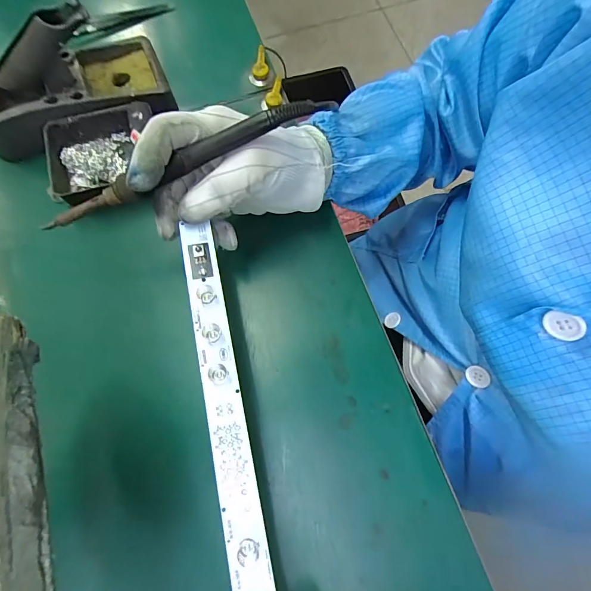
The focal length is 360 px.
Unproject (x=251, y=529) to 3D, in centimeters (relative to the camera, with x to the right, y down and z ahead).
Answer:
(-2.4, 12.5, 19.0)

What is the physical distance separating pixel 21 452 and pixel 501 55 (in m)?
0.42

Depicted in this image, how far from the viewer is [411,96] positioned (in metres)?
0.29

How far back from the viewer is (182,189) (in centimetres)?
25.0

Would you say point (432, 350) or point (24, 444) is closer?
point (24, 444)

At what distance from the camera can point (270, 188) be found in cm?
24.5

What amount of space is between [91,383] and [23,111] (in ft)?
0.80

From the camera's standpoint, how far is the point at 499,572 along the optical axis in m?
0.94

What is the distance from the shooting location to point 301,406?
0.895 ft

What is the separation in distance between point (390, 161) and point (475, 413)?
0.24 m

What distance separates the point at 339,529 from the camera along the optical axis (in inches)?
9.94

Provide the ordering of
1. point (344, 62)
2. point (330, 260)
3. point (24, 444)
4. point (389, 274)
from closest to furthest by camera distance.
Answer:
point (24, 444), point (330, 260), point (389, 274), point (344, 62)

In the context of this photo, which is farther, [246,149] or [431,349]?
[431,349]

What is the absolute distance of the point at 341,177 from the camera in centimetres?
29.5

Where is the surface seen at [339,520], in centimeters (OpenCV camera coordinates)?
(3.2, 16.0, 25.4)

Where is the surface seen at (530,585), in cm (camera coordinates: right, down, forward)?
(60.1, 74.2, 91.1)

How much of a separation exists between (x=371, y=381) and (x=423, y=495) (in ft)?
0.28

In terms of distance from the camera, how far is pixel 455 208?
0.38 m

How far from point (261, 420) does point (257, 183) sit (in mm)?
170

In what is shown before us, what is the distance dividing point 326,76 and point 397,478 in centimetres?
112.4

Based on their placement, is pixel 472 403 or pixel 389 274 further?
pixel 389 274

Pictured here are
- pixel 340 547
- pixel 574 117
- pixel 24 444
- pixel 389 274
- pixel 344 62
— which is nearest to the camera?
pixel 574 117

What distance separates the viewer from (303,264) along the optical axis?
1.017ft
